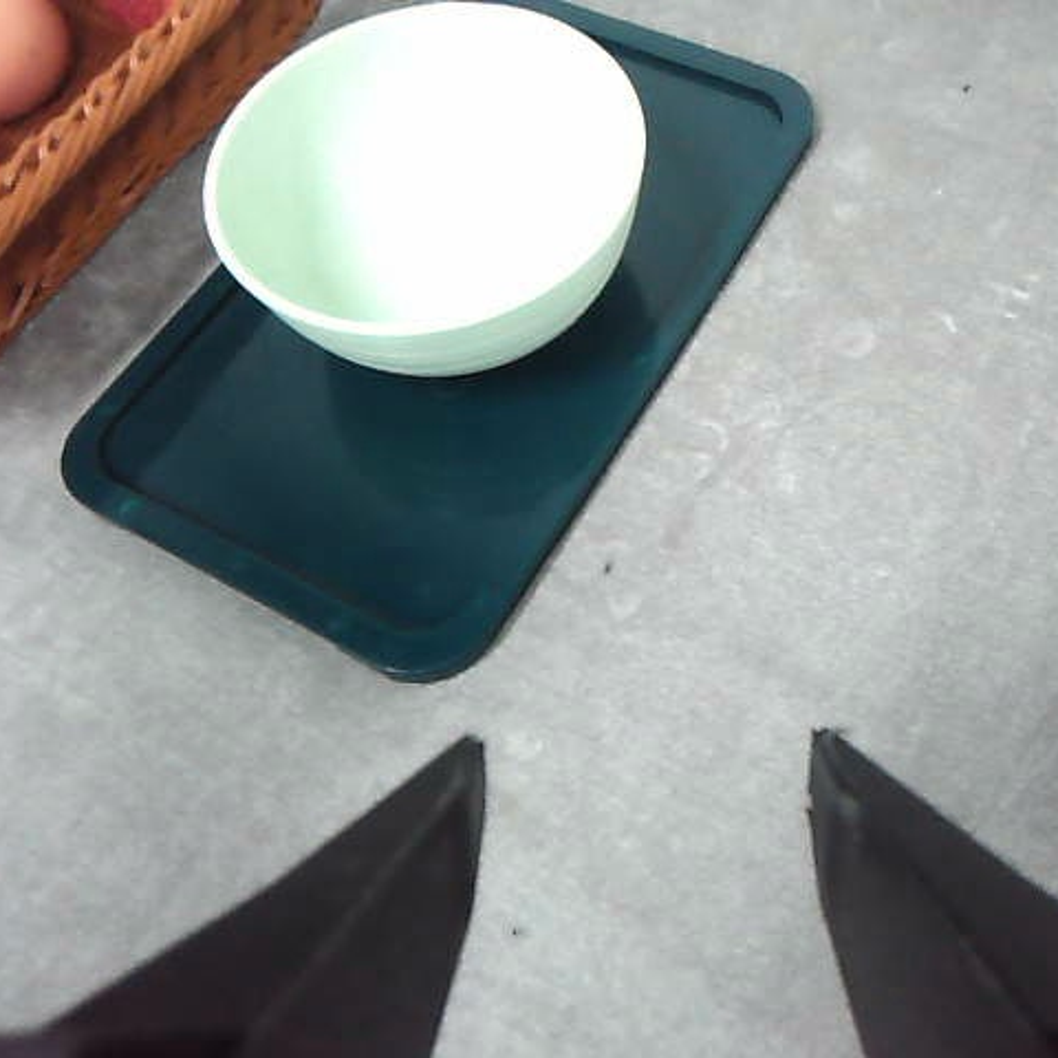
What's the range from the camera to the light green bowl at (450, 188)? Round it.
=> 36 centimeters.
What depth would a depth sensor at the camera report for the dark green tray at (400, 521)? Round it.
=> 31 centimeters.
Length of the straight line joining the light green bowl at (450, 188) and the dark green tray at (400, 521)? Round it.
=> 13 centimeters.
